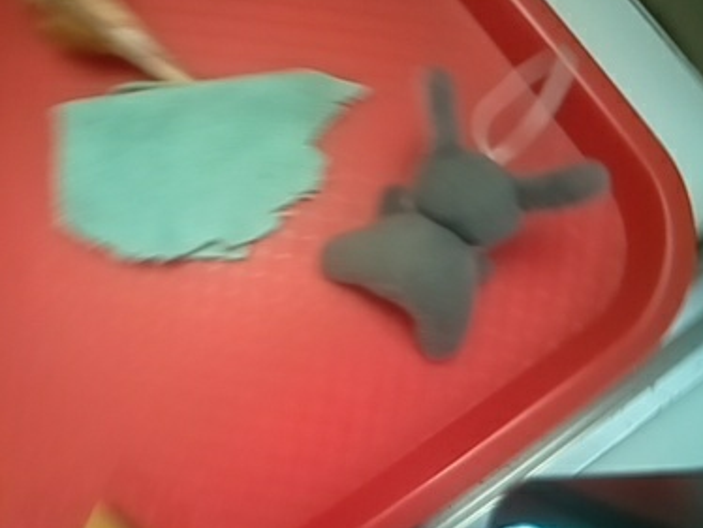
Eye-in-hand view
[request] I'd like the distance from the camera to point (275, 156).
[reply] 23.7 cm.
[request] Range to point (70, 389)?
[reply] 22.2 cm.
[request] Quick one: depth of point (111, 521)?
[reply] 20.9 cm.
